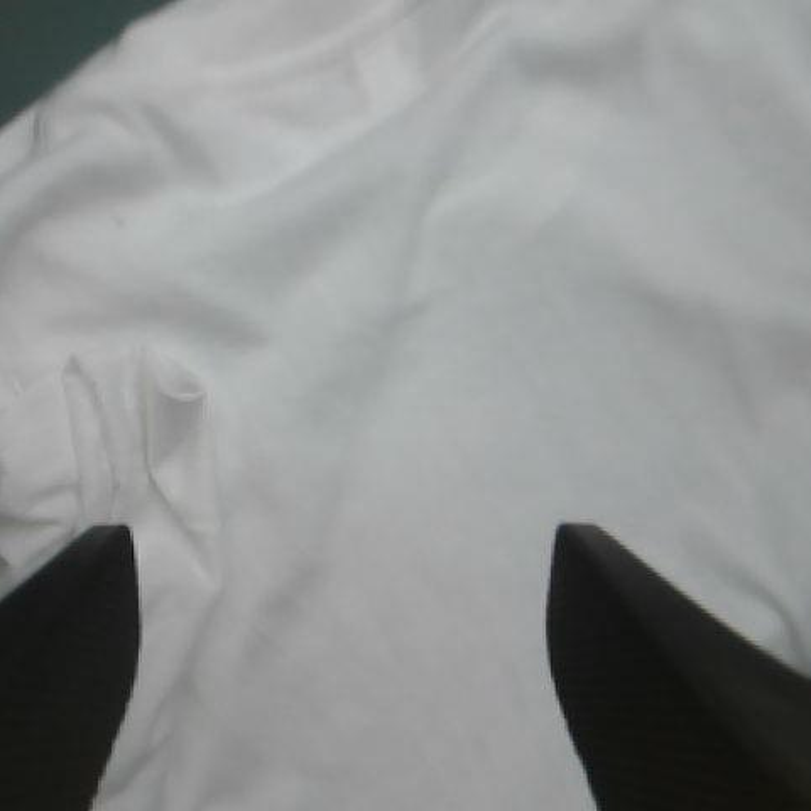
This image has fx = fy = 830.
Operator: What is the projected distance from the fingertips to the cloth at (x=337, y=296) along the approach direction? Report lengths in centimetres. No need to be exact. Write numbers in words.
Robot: Fifteen centimetres
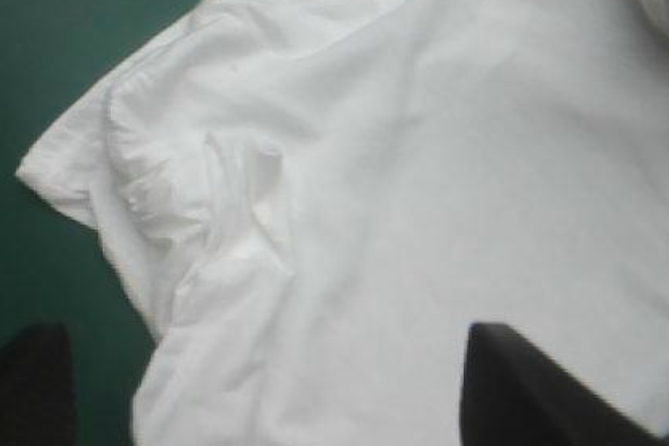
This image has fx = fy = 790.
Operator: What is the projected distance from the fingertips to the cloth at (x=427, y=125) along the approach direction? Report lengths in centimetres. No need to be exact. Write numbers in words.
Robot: Twenty-seven centimetres
